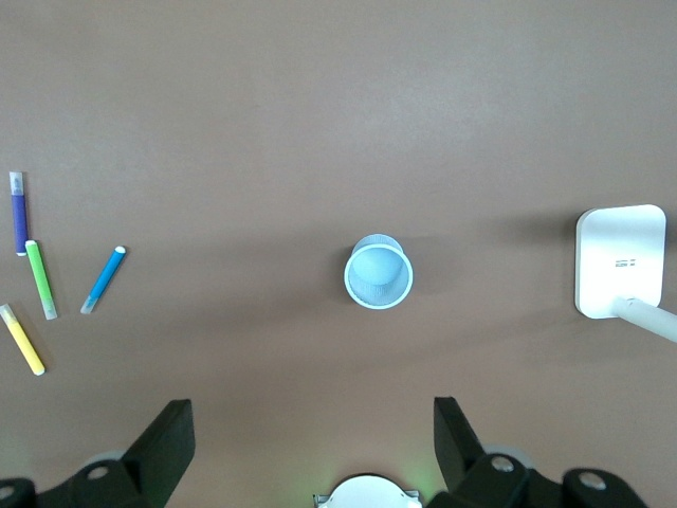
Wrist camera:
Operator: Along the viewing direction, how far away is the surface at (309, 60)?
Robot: Roughly 58 centimeters.
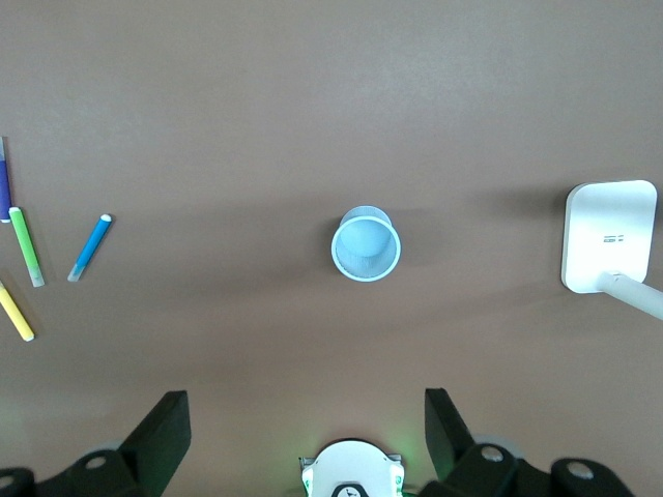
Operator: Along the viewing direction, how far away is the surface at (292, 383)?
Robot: Roughly 70 centimeters.
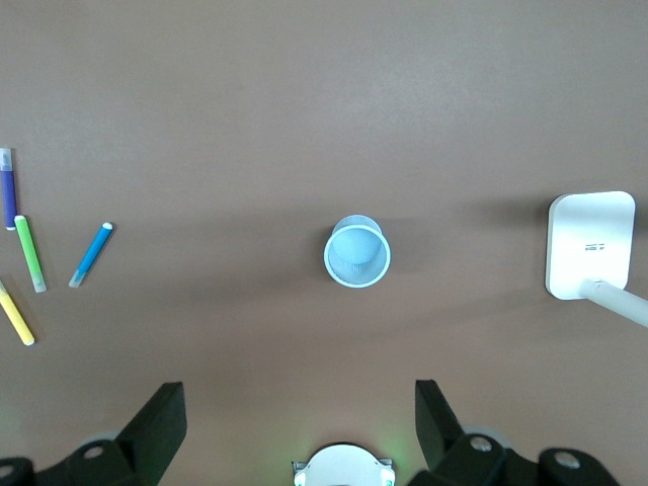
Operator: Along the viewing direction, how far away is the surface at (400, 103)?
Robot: Roughly 58 centimeters.
